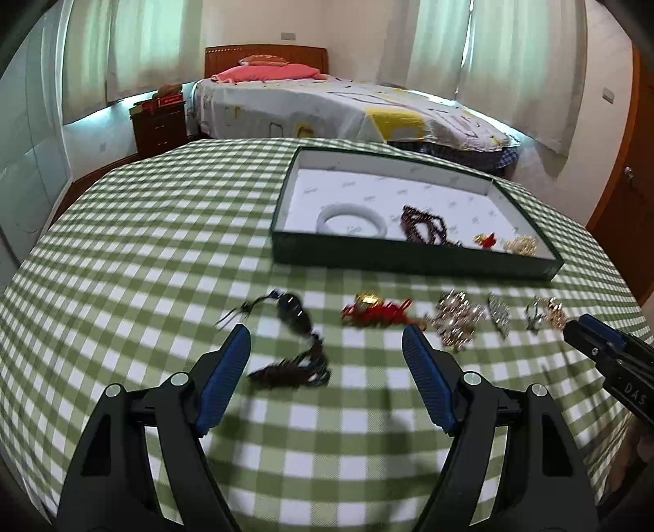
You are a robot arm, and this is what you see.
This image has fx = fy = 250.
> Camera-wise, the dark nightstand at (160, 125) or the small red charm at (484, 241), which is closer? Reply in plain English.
For the dark nightstand at (160, 125) versus the small red charm at (484, 241), closer to the camera is the small red charm.
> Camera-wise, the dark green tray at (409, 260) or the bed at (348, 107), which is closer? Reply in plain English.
For the dark green tray at (409, 260) versus the bed at (348, 107), closer to the camera is the dark green tray.
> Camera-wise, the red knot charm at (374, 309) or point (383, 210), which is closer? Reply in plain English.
For the red knot charm at (374, 309) versus point (383, 210), closer to the camera is the red knot charm at (374, 309).
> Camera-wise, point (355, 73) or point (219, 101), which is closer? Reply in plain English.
For point (355, 73) versus point (219, 101), closer to the camera is point (219, 101).
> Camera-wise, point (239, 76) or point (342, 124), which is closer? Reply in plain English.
For point (239, 76) versus point (342, 124), closer to the camera is point (342, 124).
